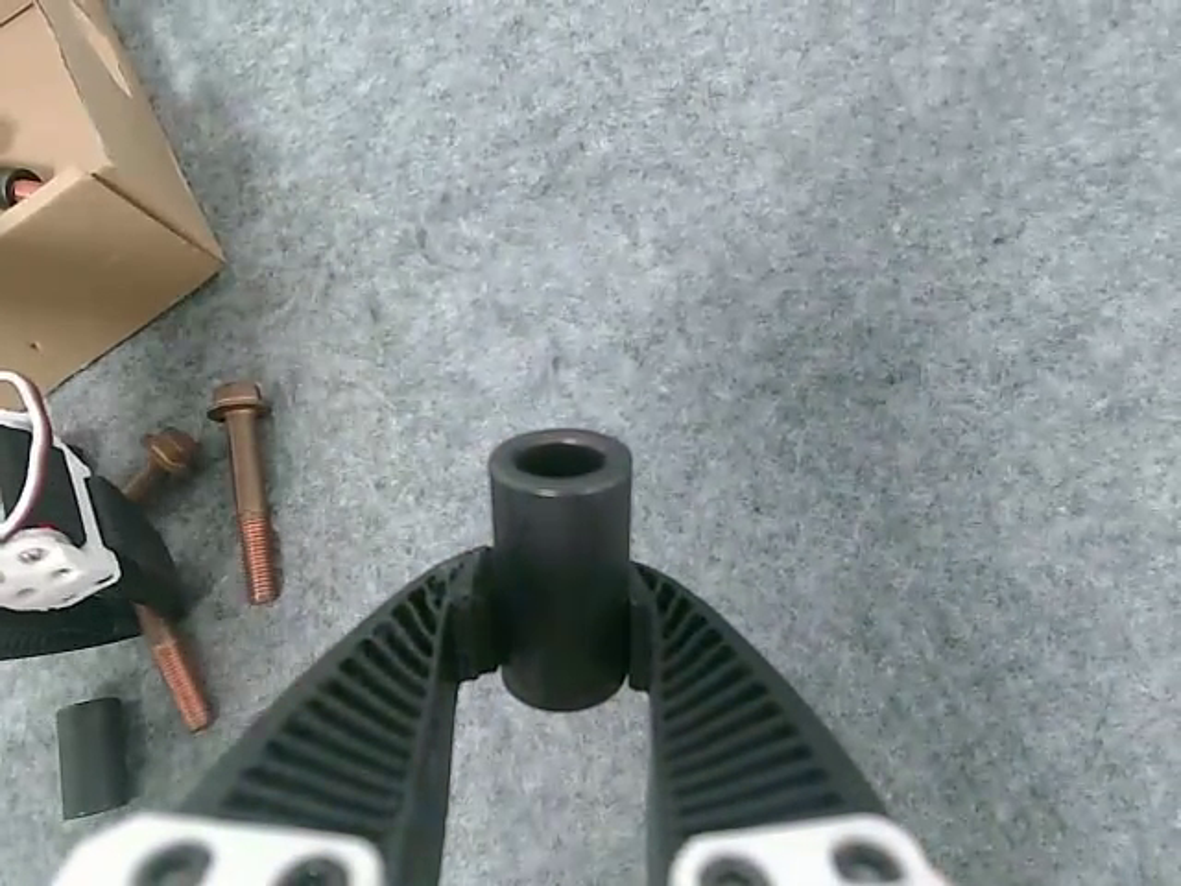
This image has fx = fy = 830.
Input: Sanity check: how long is the upright black sleeve at pixel (x=558, y=556) really?
A. 95 millimetres
B. 43 millimetres
C. 64 millimetres
Output: B
Input: Jaw opening for the upright black sleeve at pixel (x=558, y=556) in millimeters?
Output: 19 millimetres
Input: how long is the spare sleeve at pixel (x=93, y=754) actually, not in the image
A. 66 millimetres
B. 34 millimetres
Output: B
